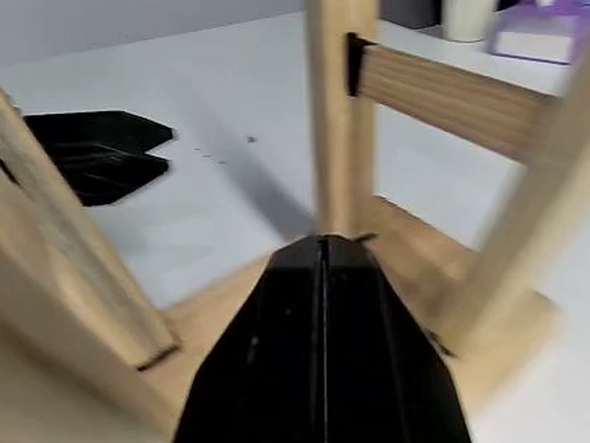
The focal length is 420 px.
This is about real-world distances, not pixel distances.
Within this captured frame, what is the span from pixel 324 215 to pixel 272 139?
20.9cm

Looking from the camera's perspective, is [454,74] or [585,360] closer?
[454,74]

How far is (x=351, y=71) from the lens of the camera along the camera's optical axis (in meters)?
0.20

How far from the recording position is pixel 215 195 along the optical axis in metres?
0.37

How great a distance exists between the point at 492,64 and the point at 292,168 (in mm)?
344

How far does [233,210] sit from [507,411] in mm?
241

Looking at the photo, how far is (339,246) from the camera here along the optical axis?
90mm

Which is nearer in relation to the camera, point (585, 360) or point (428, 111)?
point (428, 111)

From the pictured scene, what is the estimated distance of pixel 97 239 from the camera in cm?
18.3

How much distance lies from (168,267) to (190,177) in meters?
0.12

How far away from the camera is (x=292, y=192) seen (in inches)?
14.23

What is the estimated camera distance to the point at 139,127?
0.25 metres

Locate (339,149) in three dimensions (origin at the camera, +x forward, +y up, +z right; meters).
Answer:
(0.221, 0.038, 0.024)

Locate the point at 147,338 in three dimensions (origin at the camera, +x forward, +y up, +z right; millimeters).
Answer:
(217, -58, -72)

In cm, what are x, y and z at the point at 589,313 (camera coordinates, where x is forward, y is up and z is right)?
(22.9, -5.3, 17.1)

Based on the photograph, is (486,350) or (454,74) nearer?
(454,74)

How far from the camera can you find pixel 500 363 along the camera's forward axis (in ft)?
0.67

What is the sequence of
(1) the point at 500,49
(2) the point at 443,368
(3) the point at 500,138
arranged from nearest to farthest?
1. (2) the point at 443,368
2. (3) the point at 500,138
3. (1) the point at 500,49

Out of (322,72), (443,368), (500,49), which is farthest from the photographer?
(500,49)

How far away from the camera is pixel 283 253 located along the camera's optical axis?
3.53 inches

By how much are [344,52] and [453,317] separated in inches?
5.34

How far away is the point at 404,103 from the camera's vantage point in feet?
0.57
